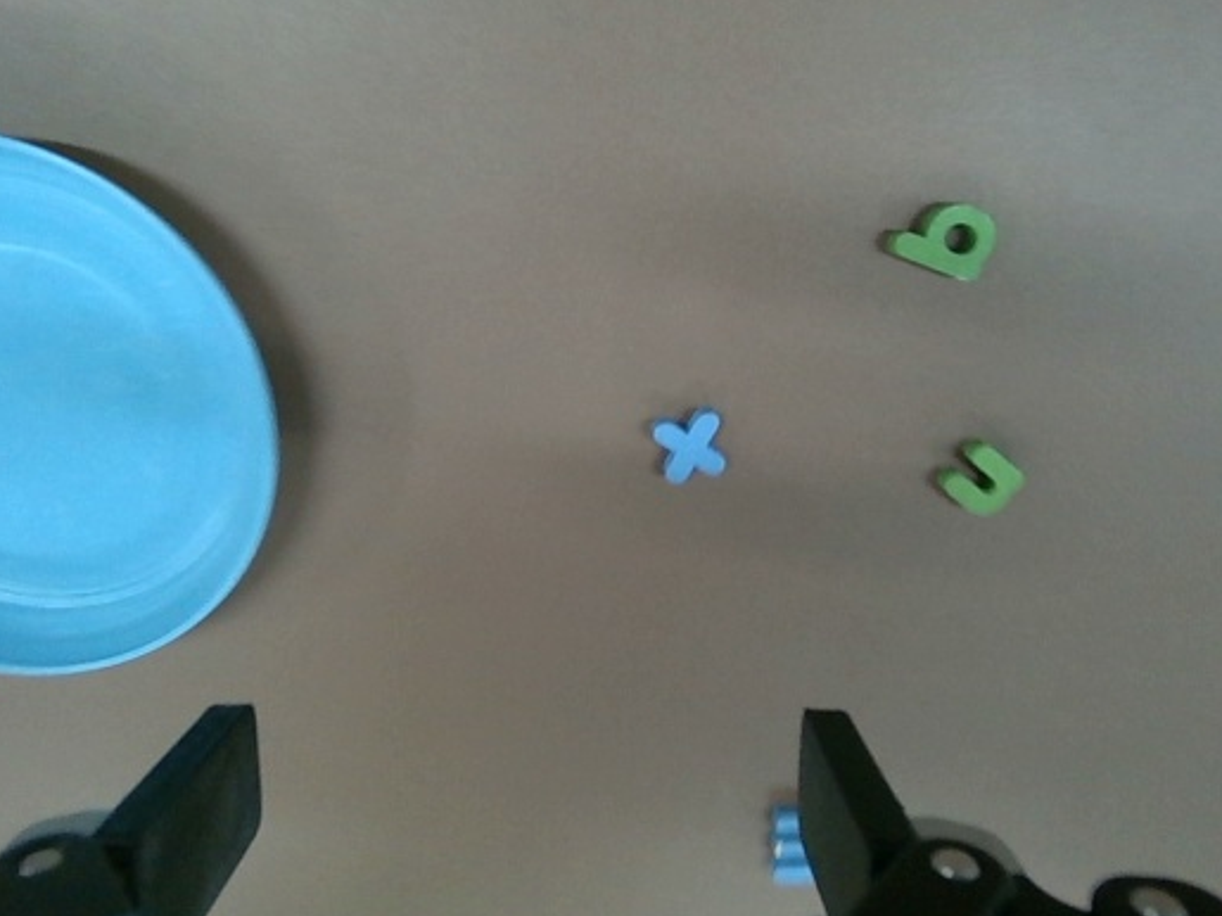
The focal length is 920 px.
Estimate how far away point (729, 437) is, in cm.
34.6
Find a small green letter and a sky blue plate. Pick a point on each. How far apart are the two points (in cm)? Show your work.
Small green letter: pixel (950, 238), depth ≈ 32.3 cm
Sky blue plate: pixel (48, 433), depth ≈ 33.7 cm
Difference in the image plane ≈ 33.4 cm
Depth difference = 33.7 - 32.3 = 1.4 cm
Total distance = √(difference in the image plane² + depth difference²) = √(33.4² + 1.4²) = 33.4 cm
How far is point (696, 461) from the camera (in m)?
0.341
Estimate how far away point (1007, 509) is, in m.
0.357
